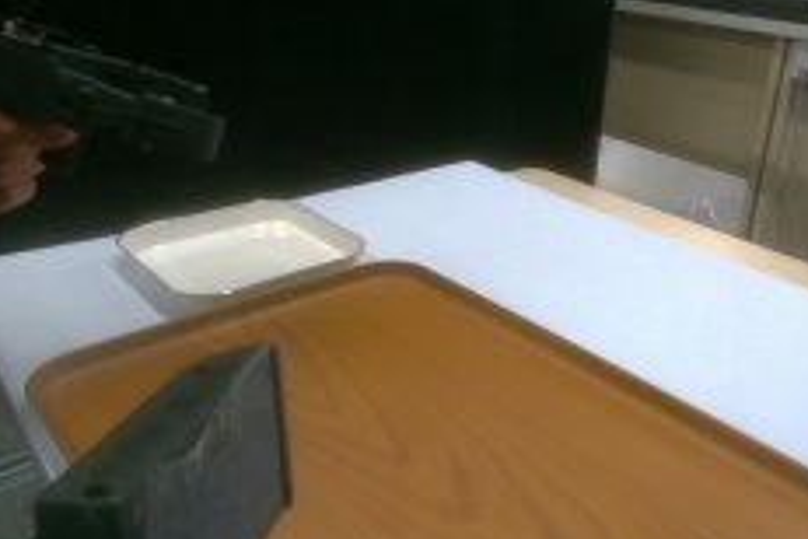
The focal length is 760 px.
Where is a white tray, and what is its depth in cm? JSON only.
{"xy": [243, 250], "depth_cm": 61.1}
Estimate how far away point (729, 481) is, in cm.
37.6
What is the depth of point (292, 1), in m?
1.106
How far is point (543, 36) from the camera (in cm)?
149.7
